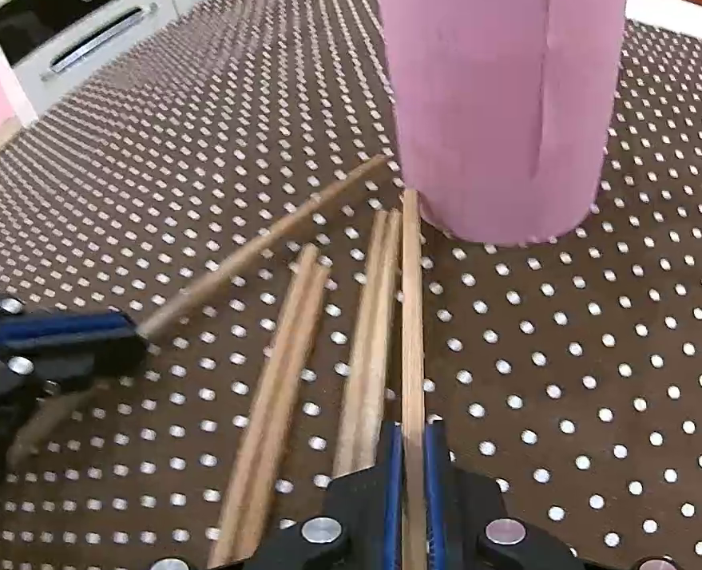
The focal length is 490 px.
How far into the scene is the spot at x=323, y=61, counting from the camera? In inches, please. 11.9
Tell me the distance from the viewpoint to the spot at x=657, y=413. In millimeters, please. 122
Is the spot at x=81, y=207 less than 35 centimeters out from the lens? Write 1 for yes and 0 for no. 1
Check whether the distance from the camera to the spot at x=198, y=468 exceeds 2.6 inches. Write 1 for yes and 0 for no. 1
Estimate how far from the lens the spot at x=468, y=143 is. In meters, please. 0.151
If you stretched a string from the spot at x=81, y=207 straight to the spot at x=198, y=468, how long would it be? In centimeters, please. 18.5
